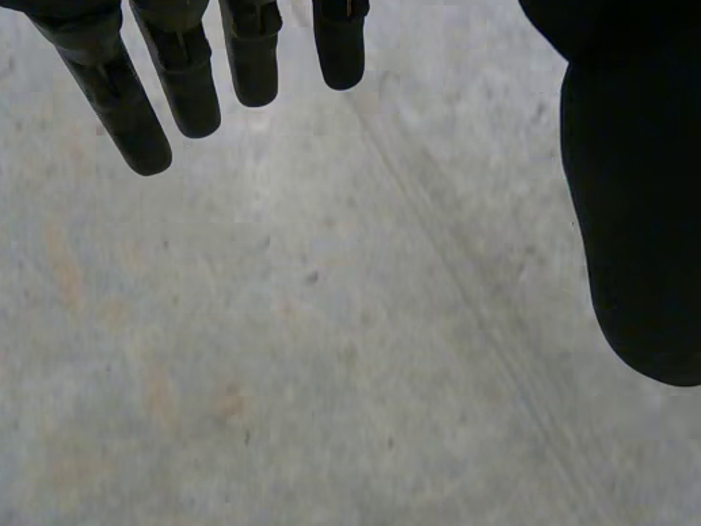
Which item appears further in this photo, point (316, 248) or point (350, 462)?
point (316, 248)

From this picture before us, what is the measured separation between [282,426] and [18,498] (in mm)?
220

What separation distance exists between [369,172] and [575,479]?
13.92 inches

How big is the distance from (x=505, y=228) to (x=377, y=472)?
0.273 meters

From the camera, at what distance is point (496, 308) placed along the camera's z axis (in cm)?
50.8

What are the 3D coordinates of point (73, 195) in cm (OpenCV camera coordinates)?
(-28.0, -6.8, 54.5)

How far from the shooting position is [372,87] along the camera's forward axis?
61.9 cm

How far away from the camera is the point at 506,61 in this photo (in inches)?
25.34

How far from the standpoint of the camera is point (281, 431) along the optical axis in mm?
453

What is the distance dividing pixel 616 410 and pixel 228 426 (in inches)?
13.64

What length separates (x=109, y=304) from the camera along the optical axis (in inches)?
19.58

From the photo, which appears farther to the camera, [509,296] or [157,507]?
[509,296]

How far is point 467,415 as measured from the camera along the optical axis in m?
0.464

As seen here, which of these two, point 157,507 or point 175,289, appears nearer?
point 157,507

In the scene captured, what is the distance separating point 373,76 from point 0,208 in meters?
0.419

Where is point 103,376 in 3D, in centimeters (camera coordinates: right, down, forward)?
(-21.9, 10.1, 46.8)

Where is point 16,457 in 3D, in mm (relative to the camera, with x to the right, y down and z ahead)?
(-279, 163, 437)

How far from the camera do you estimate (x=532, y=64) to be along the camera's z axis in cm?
64.3

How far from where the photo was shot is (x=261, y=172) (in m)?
0.565

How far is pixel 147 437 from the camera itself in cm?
44.7

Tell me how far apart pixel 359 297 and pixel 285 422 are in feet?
0.441
